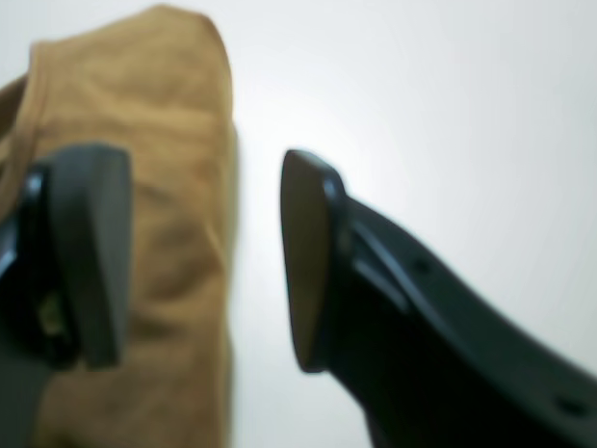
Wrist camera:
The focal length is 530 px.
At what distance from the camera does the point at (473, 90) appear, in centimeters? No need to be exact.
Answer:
28 centimeters
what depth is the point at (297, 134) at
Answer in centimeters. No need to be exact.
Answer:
27 centimeters
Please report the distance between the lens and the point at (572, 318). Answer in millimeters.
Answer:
214 millimeters
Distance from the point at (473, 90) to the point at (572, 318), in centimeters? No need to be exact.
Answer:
12 centimeters
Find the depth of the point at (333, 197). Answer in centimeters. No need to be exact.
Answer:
9 centimeters
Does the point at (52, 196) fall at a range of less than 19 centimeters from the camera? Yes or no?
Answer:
yes
